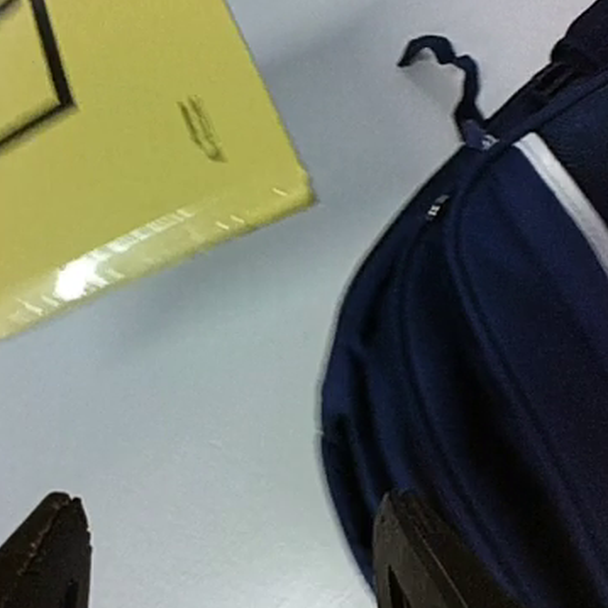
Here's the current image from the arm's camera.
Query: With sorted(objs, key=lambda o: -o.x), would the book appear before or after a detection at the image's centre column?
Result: After
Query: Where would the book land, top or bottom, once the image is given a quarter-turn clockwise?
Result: Top
